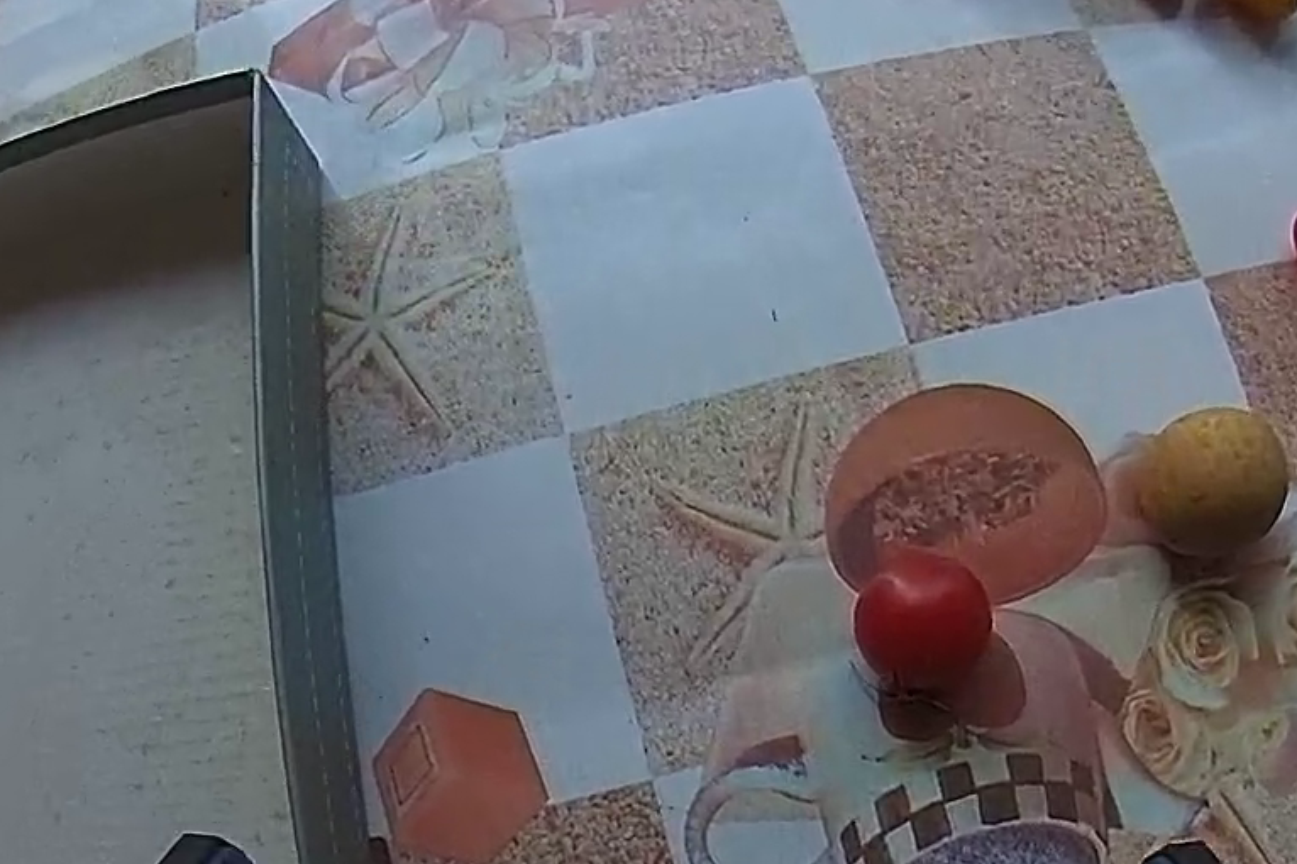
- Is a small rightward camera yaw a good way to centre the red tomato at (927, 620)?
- Yes
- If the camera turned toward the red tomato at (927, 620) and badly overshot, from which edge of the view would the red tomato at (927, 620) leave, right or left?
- Left
